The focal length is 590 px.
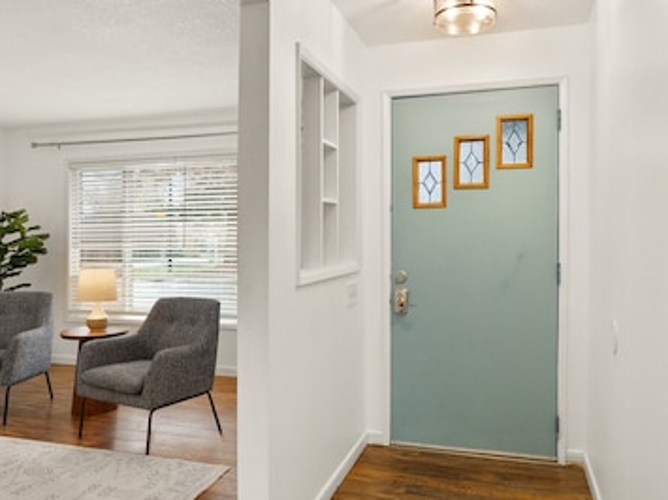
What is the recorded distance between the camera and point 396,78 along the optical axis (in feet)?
11.1

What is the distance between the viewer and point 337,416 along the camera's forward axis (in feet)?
9.57

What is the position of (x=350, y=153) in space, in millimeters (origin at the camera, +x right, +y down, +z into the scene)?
(95, -529, 3277)

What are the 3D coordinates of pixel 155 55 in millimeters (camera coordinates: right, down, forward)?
(-1143, -1239, 3857)

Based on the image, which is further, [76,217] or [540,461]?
[76,217]

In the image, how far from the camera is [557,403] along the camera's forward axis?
123 inches

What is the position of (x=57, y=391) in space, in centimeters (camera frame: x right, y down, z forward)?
(-232, 120, 490)

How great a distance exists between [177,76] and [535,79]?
2497 millimetres

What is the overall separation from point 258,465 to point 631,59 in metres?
1.88

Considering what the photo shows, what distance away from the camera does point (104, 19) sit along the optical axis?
3241 mm

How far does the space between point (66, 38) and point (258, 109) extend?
6.70 ft

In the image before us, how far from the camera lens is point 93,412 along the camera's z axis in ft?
13.6

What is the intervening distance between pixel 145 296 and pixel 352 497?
370 cm

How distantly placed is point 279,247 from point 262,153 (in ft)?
1.13

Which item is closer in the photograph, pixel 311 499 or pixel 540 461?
pixel 311 499

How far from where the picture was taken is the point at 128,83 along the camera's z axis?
14.7 feet

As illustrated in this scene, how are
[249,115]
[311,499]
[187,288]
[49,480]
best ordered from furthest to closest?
[187,288] → [49,480] → [311,499] → [249,115]

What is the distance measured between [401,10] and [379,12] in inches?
4.4

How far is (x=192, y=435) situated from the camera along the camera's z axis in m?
3.75

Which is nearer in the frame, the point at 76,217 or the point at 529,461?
the point at 529,461

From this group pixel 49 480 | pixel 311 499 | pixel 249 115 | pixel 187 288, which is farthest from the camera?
pixel 187 288

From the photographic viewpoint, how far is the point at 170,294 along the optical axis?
5.73 m

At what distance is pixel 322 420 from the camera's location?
268cm
